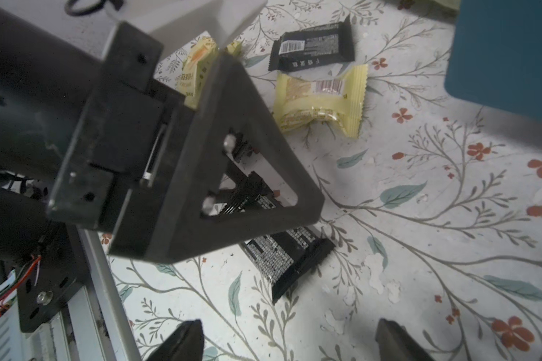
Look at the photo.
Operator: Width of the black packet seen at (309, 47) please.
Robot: 0.041 meters.
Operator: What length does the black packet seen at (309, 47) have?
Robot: 0.084 meters.
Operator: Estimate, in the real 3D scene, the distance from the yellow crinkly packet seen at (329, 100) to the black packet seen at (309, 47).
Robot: 0.090 meters.
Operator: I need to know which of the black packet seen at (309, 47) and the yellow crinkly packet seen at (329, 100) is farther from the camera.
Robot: The black packet.
